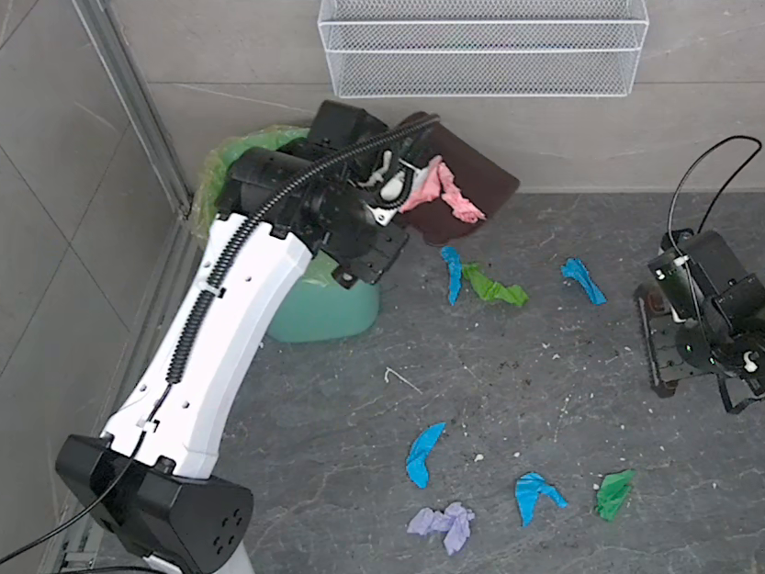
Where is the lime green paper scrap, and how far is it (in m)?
(510, 293), 1.069 m
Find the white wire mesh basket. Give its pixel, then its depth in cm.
(380, 37), 91.3 cm
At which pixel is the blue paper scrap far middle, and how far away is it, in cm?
(575, 268), 110.7 cm
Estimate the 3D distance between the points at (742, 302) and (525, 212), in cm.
68.6
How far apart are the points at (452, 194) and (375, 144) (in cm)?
28.6
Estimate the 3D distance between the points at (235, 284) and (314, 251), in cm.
6.7
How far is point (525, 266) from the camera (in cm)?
113.2
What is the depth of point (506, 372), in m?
1.00
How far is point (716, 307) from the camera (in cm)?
54.8
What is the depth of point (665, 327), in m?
0.68
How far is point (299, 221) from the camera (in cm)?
49.0
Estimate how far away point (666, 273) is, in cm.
58.3
